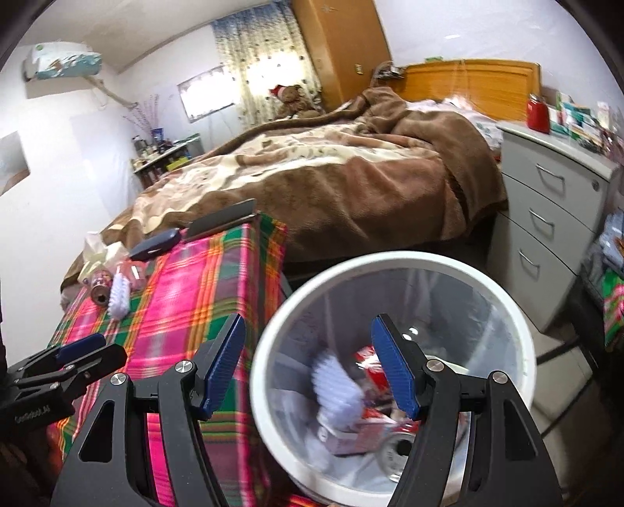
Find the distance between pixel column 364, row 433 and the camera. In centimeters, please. 17.0 centimetres, roughly.
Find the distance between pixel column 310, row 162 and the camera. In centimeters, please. 67.7 centimetres, roughly.
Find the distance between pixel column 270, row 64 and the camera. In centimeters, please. 193.0 centimetres, roughly.
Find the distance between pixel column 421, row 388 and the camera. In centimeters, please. 6.5 centimetres, roughly.
